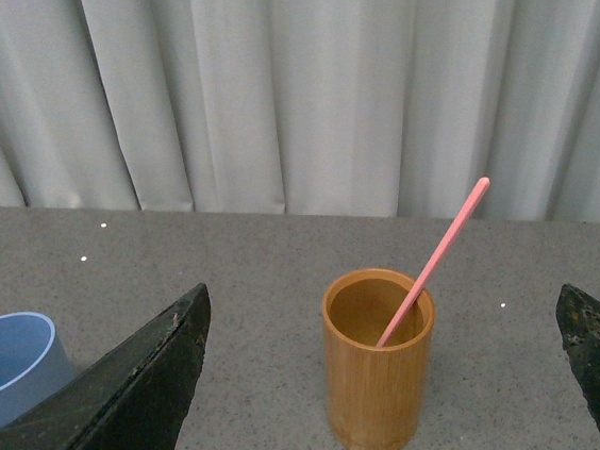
Centering the tool tip on the blue cup at pixel x=36, y=369 calls for a sideways translation of 218 millimeters left.
To point straight at the blue cup at pixel x=36, y=369, the robot's hand shifts in its camera picture down.
Counting only the direction the gripper points, the blue cup at pixel x=36, y=369 is ahead of the jaw tips by 115 millimeters.
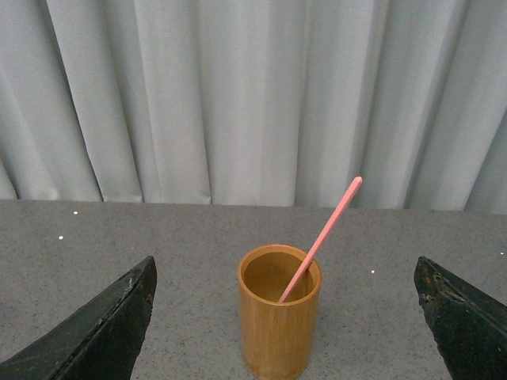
To point straight at the orange-brown wooden holder at pixel x=277, y=330, the robot's hand shifts in its camera picture down.
Counting only the direction the gripper points, the orange-brown wooden holder at pixel x=277, y=330 is ahead of the jaw tips by 115 millimeters.
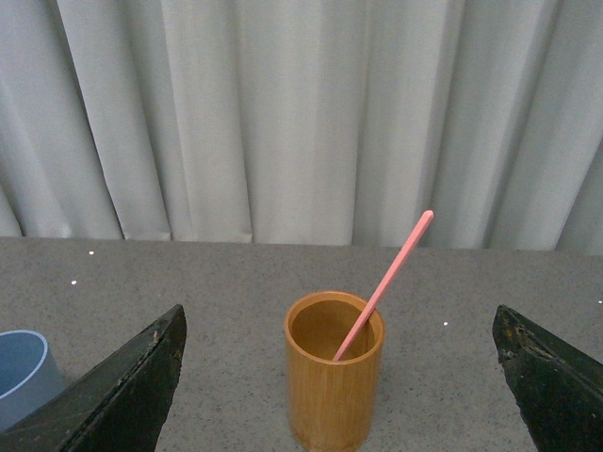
To point straight at the blue cup at pixel x=30, y=377, the robot's hand shifts in its camera picture down.
Counting only the direction the gripper points, the blue cup at pixel x=30, y=377 is ahead of the jaw tips by 115 millimeters.
